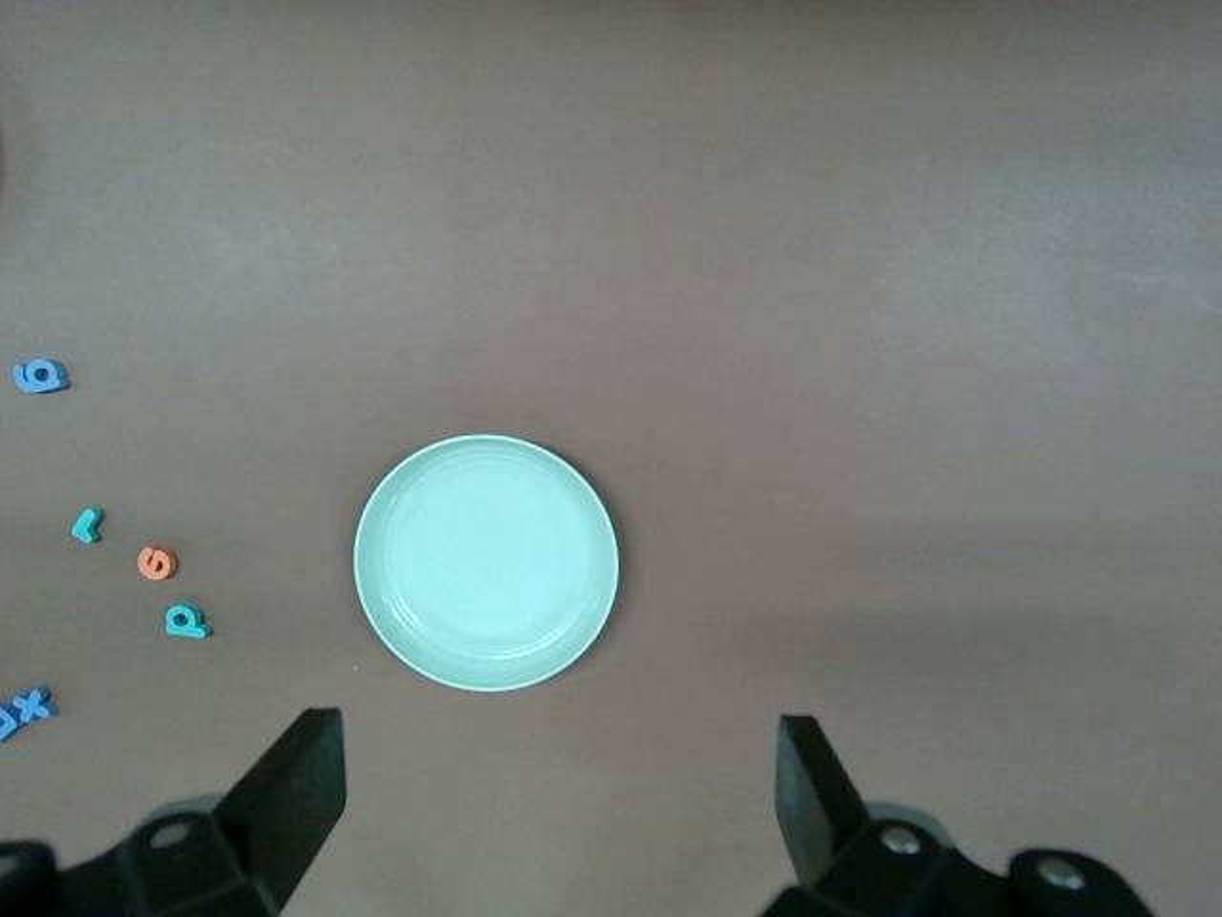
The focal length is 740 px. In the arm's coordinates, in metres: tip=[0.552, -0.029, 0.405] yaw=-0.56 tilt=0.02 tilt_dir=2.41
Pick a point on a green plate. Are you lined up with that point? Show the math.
Green plate: at (485, 562)
Going straight down, the gripper lands at: (608, 479)
Gap right in the picture ≈ -0.096 m
Gap up in the picture ≈ -0.064 m
Picture right, in the arm's axes = (cos(yaw), sin(yaw)) = (cos(-0.56), sin(-0.56)) = (0.847, -0.531)
Picture up, in the arm's axes = (-sin(yaw), cos(yaw)) = (0.531, 0.847)
Move = gap right * picture right + gap up * picture up = -0.096 * (0.847, -0.531) + (-0.064) * (0.531, 0.847) = (-0.115, -0.003) m
Goal = tip + move = (0.552, -0.029) + (-0.115, -0.003) = (0.437, -0.032) m
Length of the move = sqrt((-0.115)^2 + (-0.003)^2) = 0.115 m
Lined up (within 0.02 m)? 0.115 >= 0.02, so no
